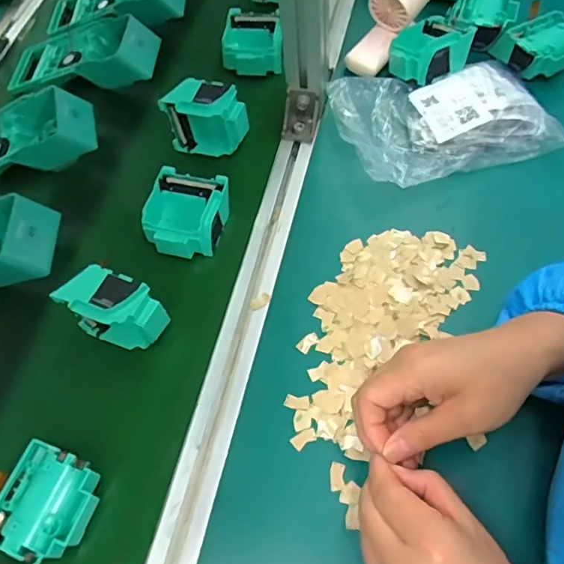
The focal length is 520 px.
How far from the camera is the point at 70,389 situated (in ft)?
1.54

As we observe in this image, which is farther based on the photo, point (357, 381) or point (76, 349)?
point (76, 349)

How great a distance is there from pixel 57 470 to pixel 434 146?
45.4 centimetres

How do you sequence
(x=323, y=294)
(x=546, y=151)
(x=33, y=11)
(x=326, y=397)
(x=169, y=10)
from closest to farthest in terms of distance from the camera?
(x=326, y=397), (x=323, y=294), (x=546, y=151), (x=169, y=10), (x=33, y=11)

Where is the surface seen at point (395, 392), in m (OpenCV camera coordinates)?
(0.073, 0.071, 0.334)

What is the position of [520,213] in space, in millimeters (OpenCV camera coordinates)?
(247, -71, 536)

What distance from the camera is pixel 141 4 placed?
65.9 cm

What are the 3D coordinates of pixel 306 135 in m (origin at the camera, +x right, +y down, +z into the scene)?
(0.027, -0.161, 0.571)

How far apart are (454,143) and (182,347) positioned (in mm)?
343

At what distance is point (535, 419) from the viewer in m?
0.41

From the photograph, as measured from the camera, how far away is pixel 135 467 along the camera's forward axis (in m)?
0.45

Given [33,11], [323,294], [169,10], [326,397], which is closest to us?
[326,397]

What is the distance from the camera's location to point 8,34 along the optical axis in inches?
28.20

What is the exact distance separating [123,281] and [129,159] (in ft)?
0.72

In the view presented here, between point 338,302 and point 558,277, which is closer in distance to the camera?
point 558,277

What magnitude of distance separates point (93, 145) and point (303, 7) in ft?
0.87

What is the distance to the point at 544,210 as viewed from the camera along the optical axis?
53.3 centimetres

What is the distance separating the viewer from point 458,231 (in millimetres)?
517

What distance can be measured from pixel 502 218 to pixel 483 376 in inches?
10.17

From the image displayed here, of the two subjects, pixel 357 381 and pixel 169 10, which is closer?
pixel 357 381

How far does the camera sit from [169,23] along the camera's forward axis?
0.67 metres

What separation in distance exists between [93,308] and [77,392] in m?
0.10

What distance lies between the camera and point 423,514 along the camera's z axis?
0.29m
